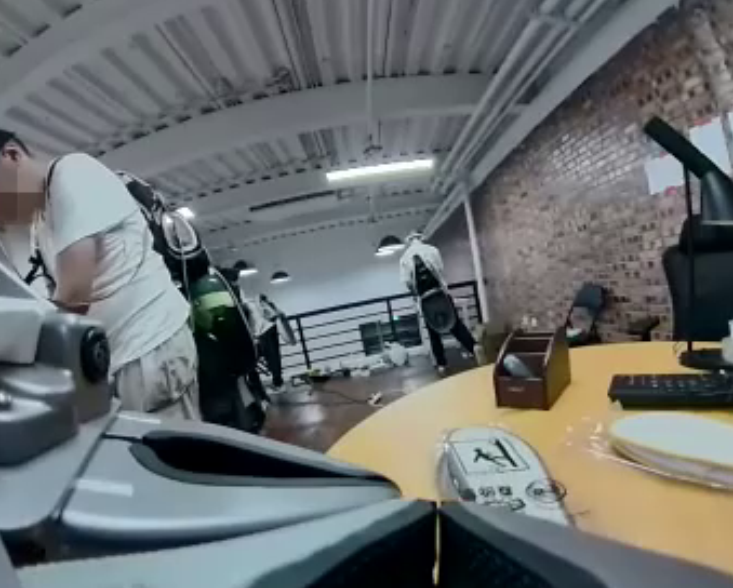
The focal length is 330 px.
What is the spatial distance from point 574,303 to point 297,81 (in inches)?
121.95

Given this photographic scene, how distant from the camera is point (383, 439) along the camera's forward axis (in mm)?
525

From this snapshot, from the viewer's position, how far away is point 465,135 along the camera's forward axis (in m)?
3.357

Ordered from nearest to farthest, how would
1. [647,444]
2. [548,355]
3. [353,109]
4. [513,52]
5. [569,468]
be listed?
[647,444]
[569,468]
[548,355]
[513,52]
[353,109]

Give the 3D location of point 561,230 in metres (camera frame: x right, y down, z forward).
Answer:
(1.752, -0.638, 2.657)

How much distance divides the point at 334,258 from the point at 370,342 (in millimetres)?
1405

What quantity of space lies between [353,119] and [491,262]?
107.90 inches

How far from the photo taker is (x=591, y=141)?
6.659 feet

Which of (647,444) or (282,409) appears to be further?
(282,409)

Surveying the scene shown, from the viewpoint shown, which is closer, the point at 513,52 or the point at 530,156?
the point at 513,52

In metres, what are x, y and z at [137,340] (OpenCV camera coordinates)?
(-0.623, 0.107, 0.824)

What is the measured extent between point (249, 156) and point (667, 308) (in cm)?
446.2

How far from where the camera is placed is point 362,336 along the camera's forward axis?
15.640 feet

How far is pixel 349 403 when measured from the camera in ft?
10.607

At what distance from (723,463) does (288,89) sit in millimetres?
3567

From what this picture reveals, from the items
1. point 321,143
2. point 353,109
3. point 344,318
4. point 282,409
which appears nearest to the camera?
point 353,109

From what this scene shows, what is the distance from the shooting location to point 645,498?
8.03 inches

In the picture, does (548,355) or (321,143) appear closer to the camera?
(548,355)

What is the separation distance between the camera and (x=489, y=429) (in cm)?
38.6

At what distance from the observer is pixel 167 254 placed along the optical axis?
0.999 meters

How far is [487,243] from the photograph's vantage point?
4561mm

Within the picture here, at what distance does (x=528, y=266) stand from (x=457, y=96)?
1946mm

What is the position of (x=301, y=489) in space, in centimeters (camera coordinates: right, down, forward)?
(-2.2, 5.9, 9.1)
